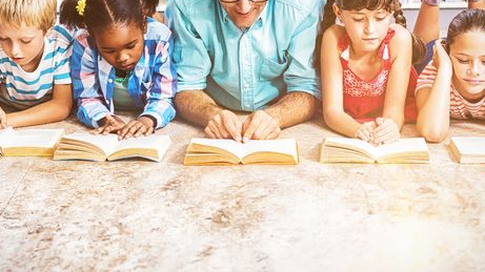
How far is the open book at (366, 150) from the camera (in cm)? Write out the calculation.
Opposite edges: (319, 150), (428, 150)
Physical size ≈ 27.6 cm
Apparent size = 428 − 319 = 109 px
Focal length ≈ 860 px
Depth = focal length × physical size / apparent size = 860 × 27.6 / 109 = 217.8 cm
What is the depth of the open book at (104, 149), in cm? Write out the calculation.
Opposite edges: (55, 146), (169, 148)
Physical size ≈ 29.8 cm
Apparent size = √((169 − 55)² + (148 − 146)²) = 114 px
Depth = focal length × physical size / apparent size = 860 × 29.8 / 114 = 224.8 cm
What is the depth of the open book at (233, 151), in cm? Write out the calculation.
Opposite edges: (185, 151), (298, 151)
Physical size ≈ 28.8 cm
Apparent size = 298 − 185 = 113 px
Depth = focal length × physical size / apparent size = 860 × 28.8 / 113 = 219.2 cm
